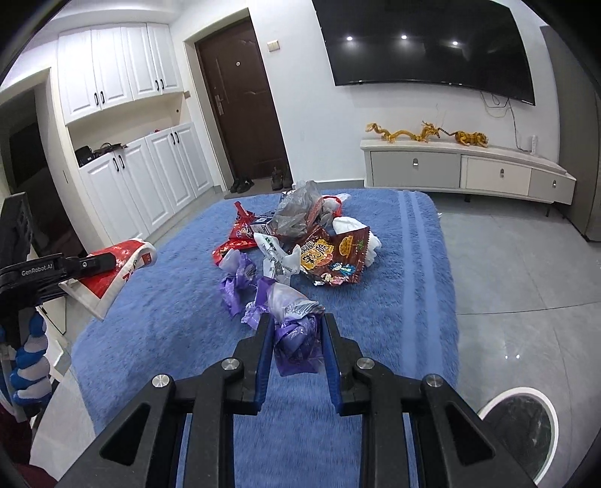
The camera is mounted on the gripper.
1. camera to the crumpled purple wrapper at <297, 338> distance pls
0.107m
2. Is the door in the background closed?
Yes, the dark brown door is closed.
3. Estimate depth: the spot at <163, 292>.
0.352m
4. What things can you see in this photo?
I can see a pile of crumpled wrappers, a blue fabric-covered surface, two grippers, a striped glove, a round bin with a white rim, white cabinets, a brown door, shoes, a wall-mounted TV, and a low cabinet with golden dragon-like ornaments on it.
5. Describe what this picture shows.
A black gripper reaches toward a purple wrapper beside a pile of crumpled packaging on a blue fabric-covered surface, while a second gripper at the left holds a red and white packet in a white-walled room with a TV and cabinets.
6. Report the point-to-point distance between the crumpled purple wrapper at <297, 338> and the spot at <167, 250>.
0.494m
